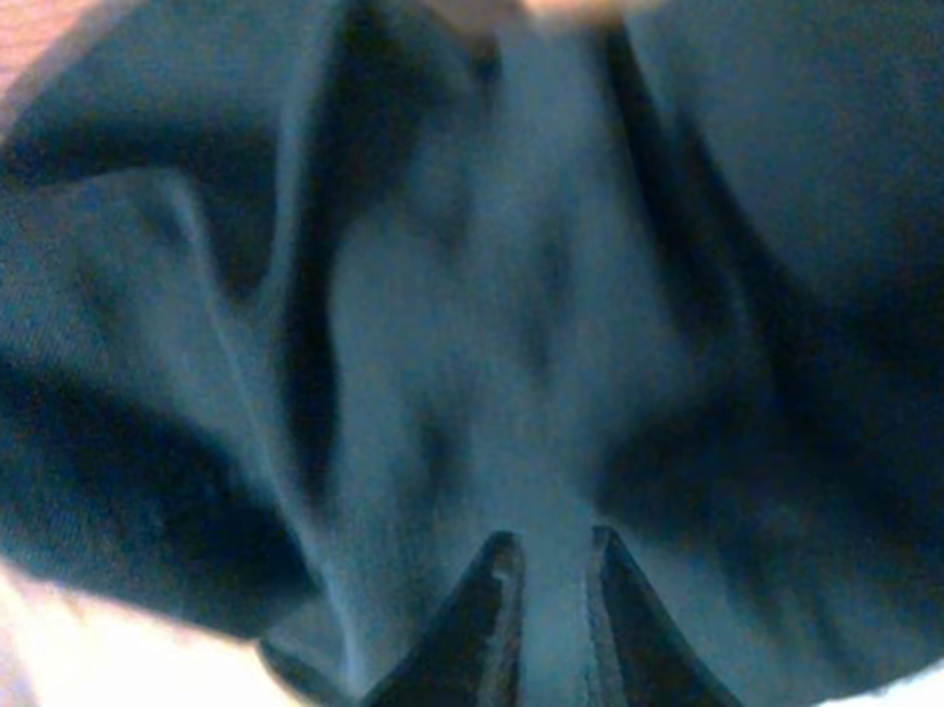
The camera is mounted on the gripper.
What's the depth of the black garment at pixel (716, 282) in this frame? Measure in millimetres. Reply in plain English. Answer: The camera is 112 millimeters from the black garment at pixel (716, 282).
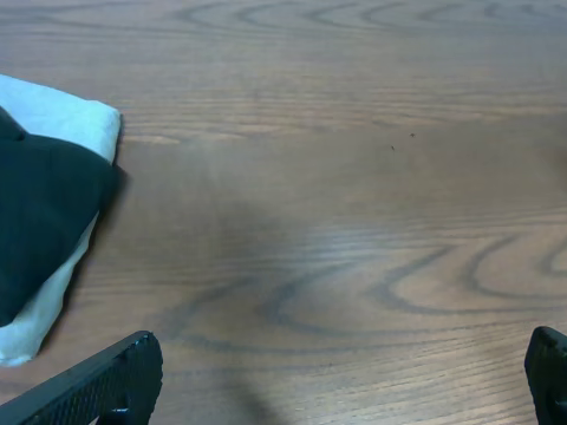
What's the depth of the white garment at pixel (64, 117) in this frame? Measure in millimetres. Reply in plain English. Answer: The camera is 377 millimeters from the white garment at pixel (64, 117).
